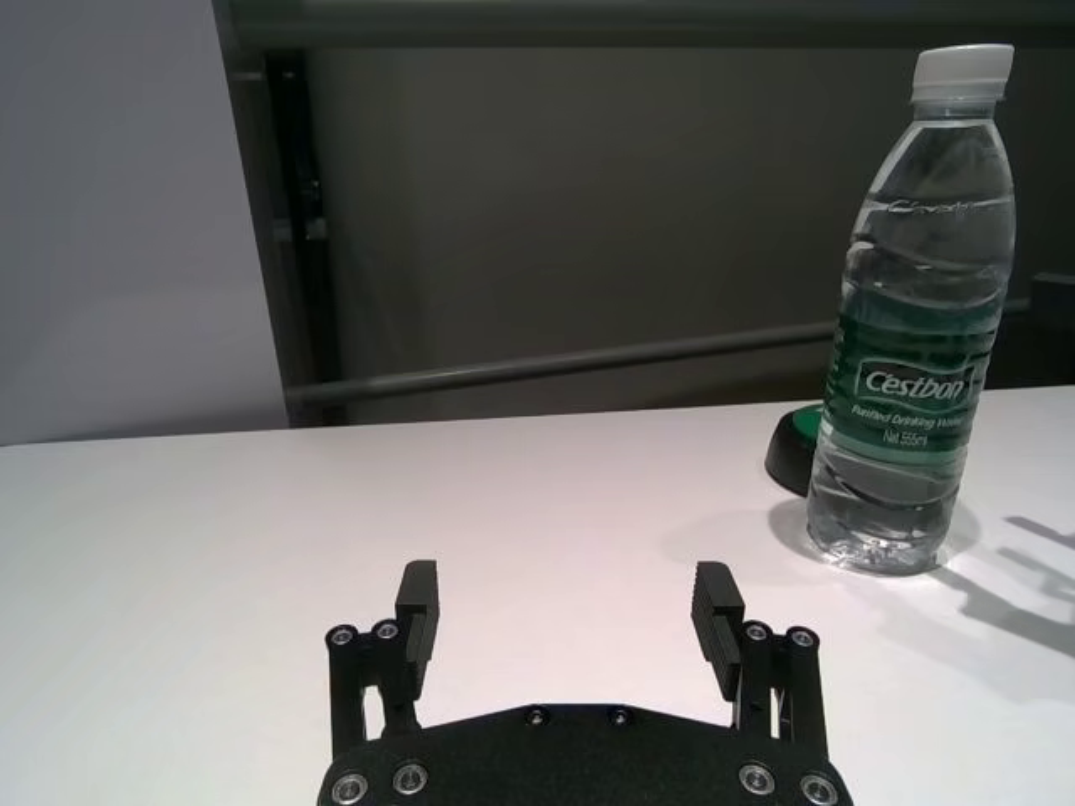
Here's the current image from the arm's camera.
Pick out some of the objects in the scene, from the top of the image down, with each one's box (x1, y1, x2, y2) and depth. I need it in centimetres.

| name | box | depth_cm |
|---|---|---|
| clear plastic water bottle | [808, 45, 1015, 574] | 25.7 |
| green and black button | [764, 403, 823, 497] | 38.1 |

